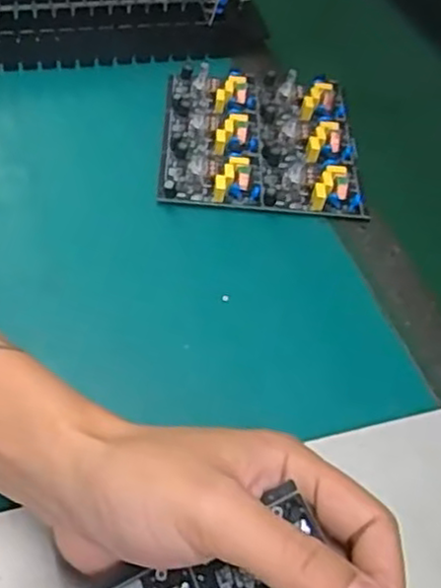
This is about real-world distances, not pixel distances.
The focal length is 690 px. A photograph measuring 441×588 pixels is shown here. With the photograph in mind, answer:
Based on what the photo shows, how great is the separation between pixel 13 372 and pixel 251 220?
0.210m

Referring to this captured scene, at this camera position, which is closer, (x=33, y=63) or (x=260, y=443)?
(x=260, y=443)

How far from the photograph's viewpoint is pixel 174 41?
0.532 m

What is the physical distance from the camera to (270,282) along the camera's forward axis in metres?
0.417

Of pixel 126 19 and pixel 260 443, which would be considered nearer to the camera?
pixel 260 443

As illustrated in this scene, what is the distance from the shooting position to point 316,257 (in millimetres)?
432

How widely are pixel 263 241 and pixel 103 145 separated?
131mm

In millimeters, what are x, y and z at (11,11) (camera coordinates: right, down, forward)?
(-166, -226, 523)

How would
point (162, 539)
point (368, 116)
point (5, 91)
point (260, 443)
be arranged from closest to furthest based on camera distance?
point (162, 539), point (260, 443), point (5, 91), point (368, 116)

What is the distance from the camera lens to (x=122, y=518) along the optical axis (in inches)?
9.38

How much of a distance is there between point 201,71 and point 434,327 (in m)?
0.243

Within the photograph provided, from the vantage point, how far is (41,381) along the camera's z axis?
0.928ft

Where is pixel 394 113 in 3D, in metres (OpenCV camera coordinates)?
(0.140, -0.148, 0.578)

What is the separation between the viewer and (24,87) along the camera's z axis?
508 mm

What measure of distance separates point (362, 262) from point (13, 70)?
305 mm

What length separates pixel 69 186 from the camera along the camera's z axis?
0.446m

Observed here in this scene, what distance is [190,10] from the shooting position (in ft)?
1.809

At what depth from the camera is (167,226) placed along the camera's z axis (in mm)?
436

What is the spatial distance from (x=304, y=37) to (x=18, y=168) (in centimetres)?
33.3

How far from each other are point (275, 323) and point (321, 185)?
10.3cm

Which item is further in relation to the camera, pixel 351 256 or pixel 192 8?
pixel 192 8

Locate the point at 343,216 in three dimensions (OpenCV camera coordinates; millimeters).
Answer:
(78, -51, 455)

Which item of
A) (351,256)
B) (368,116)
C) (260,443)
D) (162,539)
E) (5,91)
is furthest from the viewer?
(368,116)
